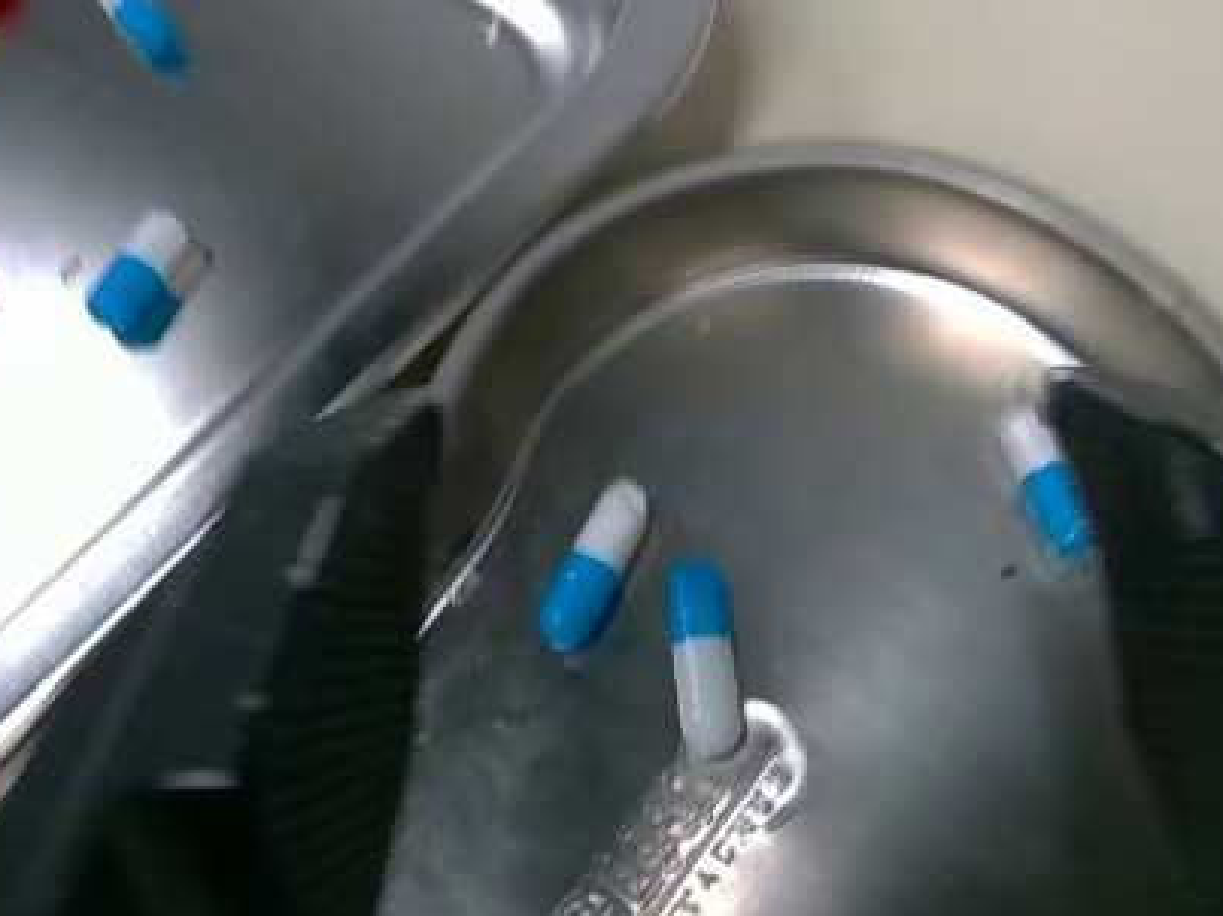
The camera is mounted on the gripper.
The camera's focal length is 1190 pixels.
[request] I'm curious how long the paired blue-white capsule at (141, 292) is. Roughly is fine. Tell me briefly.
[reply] Around 0.02 meters, longest side.
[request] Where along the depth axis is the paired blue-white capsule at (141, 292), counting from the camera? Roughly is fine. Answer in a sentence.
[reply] The depth is 0.18 meters.
